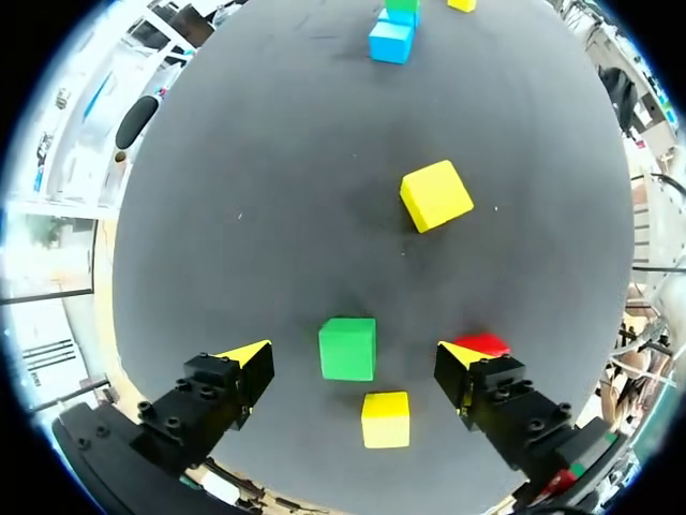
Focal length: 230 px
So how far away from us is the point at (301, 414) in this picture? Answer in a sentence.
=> The range from the camera to the point at (301, 414) is 15.4 cm.
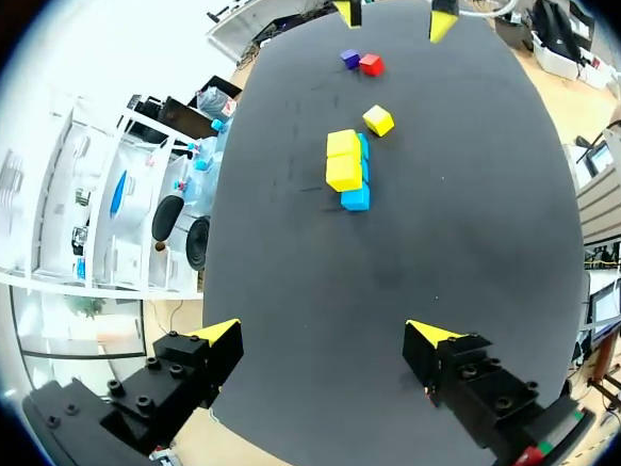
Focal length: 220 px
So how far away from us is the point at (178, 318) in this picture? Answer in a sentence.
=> The range from the camera to the point at (178, 318) is 178.1 cm.
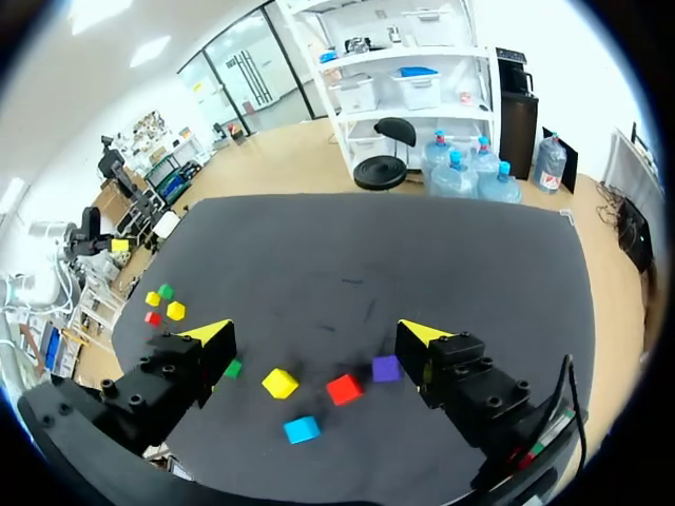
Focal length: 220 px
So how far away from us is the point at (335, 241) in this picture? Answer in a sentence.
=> The range from the camera to the point at (335, 241) is 41.2 cm.
